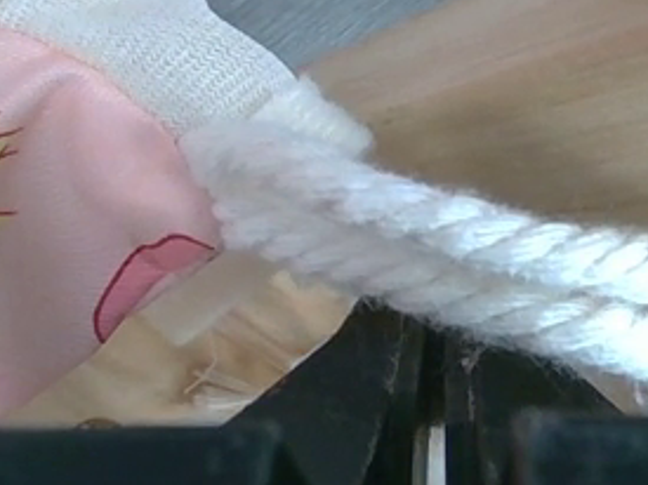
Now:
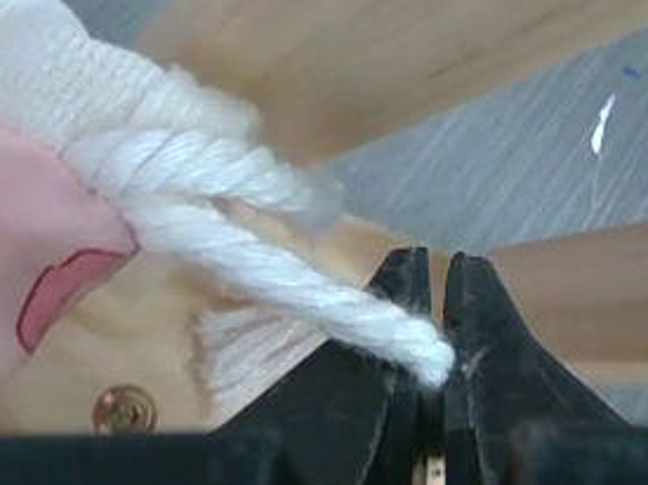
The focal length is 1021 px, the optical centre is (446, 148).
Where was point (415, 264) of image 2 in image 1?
moved
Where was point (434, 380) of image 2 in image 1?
moved
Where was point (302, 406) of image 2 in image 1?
on the gripper
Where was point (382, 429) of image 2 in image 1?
on the gripper
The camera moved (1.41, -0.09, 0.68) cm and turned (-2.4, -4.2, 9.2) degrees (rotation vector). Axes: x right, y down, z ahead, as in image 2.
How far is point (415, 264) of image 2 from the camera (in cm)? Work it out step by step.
In image 1: it moved, so can't triangulate
Estimated depth ≈ 13.8 cm
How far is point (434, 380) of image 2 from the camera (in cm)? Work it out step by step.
In image 1: it moved, so can't triangulate
Estimated depth ≈ 9.7 cm
